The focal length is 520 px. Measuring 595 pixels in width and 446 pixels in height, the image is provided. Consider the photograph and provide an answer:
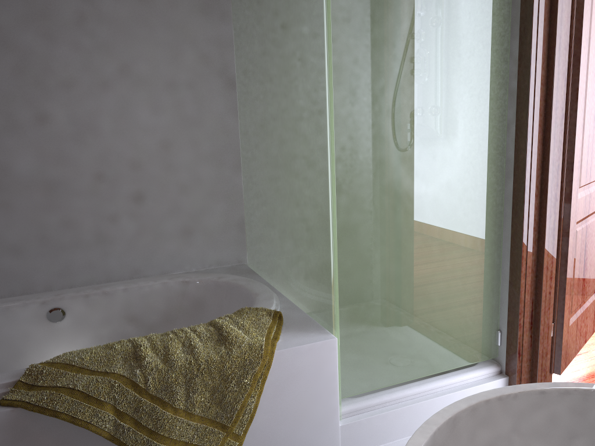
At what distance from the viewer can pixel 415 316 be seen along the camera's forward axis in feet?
6.23

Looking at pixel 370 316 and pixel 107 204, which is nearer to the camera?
pixel 370 316

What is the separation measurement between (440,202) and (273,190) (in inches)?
27.1

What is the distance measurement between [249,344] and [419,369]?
2.36 feet

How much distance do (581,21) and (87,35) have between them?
1936 millimetres

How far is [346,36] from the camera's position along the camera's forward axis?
161cm

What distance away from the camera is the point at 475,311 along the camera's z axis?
2008 millimetres

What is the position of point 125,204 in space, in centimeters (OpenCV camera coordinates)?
(-80, -8, 239)

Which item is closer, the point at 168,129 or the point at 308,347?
the point at 308,347

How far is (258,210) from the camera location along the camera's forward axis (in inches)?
94.0

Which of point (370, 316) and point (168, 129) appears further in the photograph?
point (168, 129)

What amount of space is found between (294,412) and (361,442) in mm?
313

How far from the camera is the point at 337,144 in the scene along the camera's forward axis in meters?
1.66

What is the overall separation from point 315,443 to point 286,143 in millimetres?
1083

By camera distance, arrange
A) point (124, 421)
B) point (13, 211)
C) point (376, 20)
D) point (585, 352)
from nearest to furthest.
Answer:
1. point (124, 421)
2. point (376, 20)
3. point (13, 211)
4. point (585, 352)

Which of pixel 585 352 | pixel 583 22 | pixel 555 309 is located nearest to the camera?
pixel 583 22

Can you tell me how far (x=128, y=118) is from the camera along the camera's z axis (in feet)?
7.64

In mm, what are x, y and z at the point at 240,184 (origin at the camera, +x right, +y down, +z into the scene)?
(-287, -191, 2584)

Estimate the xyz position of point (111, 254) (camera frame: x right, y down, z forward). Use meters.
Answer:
(-0.87, 0.15, 2.40)

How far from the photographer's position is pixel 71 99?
7.31 feet

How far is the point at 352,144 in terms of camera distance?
1.68 m

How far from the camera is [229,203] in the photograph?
2580 millimetres

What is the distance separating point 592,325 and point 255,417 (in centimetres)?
166
